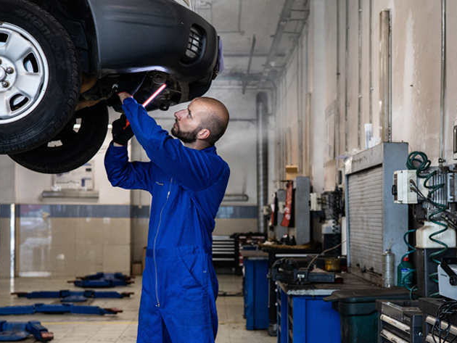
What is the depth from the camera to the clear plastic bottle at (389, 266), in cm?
298.6
